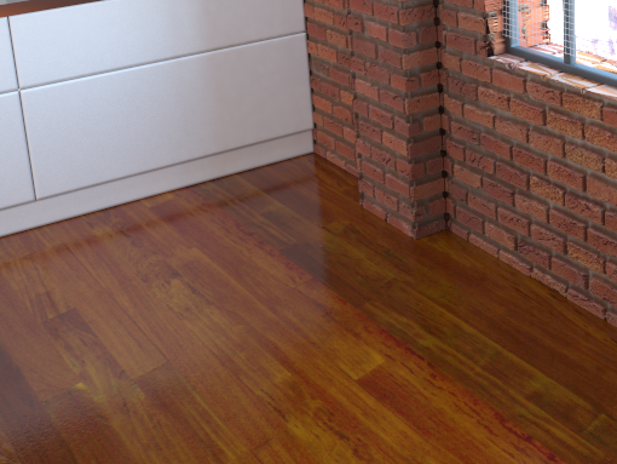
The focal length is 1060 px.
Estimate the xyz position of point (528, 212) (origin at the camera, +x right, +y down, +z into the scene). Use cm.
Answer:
(69, -6, 337)

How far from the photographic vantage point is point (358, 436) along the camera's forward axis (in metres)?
2.81

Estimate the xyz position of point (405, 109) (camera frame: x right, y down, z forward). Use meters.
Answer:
(0.33, -0.41, 3.60)

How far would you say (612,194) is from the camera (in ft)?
9.73

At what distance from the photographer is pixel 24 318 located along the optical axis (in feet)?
11.7

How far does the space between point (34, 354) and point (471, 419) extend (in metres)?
1.33

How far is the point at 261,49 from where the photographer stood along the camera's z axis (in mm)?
4363

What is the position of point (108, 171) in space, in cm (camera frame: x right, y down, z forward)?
(-77, -24, 424)

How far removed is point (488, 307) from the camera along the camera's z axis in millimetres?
3314

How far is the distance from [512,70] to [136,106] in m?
1.61

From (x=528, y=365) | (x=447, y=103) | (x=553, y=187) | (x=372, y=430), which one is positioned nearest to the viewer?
(x=372, y=430)

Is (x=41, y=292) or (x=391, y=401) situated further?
(x=41, y=292)

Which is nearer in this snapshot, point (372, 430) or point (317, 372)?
point (372, 430)

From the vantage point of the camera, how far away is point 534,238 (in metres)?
3.37

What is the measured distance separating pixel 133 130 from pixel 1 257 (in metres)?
0.66

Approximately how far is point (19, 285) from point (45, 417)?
2.75 ft

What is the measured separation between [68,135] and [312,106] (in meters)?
1.04

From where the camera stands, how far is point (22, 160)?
4.07 metres

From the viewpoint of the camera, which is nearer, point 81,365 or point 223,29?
point 81,365

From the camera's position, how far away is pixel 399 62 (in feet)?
11.6

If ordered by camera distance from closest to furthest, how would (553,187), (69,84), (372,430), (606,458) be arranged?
(606,458)
(372,430)
(553,187)
(69,84)

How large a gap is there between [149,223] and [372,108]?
97 cm

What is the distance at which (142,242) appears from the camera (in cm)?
399
